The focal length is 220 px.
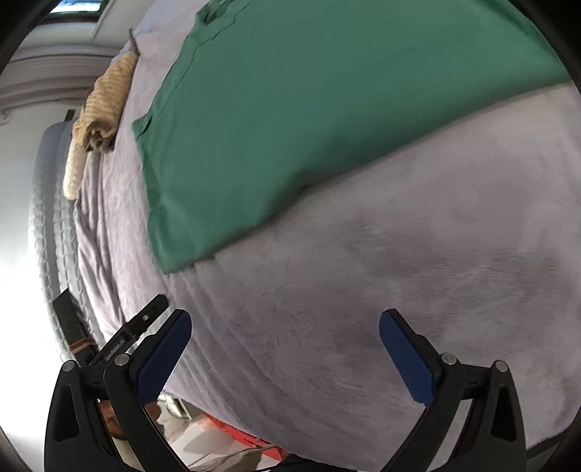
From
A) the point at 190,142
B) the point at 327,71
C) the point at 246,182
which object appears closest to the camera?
the point at 327,71

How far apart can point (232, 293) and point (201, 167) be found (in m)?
0.135

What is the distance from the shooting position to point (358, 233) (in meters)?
0.129

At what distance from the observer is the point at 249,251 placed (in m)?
0.187

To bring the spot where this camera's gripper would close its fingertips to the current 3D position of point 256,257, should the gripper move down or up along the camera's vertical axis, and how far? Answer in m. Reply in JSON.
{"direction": "up", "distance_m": 0.028}

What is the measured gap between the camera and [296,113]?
139mm

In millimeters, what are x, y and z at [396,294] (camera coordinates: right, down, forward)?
(64, 27, 114)

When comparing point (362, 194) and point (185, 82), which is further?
point (185, 82)

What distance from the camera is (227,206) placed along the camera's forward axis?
0.195 m

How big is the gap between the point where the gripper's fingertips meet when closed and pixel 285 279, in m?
0.039

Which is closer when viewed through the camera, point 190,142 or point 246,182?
point 246,182

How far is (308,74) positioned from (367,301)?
0.535 ft

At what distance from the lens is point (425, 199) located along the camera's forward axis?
3.96 inches

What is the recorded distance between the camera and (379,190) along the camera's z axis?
117mm

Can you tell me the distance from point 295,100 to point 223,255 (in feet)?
0.497

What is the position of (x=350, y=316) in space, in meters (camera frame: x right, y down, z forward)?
(0.043, 0.045, 0.136)

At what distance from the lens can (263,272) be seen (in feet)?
0.589

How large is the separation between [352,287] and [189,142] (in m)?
0.235

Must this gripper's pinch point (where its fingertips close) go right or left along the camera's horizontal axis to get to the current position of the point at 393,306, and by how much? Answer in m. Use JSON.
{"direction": "right", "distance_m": 0.062}

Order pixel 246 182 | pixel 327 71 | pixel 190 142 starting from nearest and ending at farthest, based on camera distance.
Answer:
pixel 327 71, pixel 246 182, pixel 190 142

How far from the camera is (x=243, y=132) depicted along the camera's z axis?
0.173 metres

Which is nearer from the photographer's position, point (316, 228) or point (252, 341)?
point (316, 228)

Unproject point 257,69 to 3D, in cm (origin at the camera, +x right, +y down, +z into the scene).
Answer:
(-2.4, -16.0, 15.2)

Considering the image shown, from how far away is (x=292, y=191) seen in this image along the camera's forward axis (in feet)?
0.491

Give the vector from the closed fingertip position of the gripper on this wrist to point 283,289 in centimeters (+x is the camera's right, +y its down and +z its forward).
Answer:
(-0.2, -0.5, 4.0)

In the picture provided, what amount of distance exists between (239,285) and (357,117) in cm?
16.6

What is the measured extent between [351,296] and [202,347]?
224 mm
